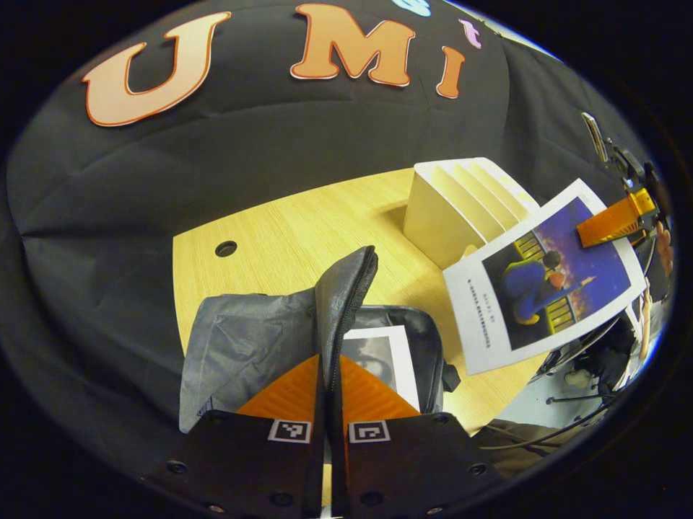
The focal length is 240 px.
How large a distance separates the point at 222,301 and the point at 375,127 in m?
0.655

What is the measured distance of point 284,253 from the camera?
517mm

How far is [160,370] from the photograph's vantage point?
43.9 centimetres

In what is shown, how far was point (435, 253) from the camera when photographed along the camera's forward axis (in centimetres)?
49.8

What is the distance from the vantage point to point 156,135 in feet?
0.980

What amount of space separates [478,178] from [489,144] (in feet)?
2.435

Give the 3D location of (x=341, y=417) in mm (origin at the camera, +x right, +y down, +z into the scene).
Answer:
(0, 73, 74)

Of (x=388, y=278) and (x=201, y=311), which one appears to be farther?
(x=388, y=278)

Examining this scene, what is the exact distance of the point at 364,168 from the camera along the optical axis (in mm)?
724

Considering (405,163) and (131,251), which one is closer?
(131,251)

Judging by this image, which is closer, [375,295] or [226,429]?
[226,429]

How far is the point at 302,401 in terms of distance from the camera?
0.085 meters

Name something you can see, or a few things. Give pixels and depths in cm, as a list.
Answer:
- bag (269,339): 31.1 cm

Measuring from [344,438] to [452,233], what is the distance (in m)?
0.444

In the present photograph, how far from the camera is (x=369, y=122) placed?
563 millimetres

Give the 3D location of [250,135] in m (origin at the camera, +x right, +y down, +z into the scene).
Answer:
(-0.221, -0.342, 0.447)

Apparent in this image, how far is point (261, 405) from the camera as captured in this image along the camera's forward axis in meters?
0.077

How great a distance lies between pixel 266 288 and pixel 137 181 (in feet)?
1.459
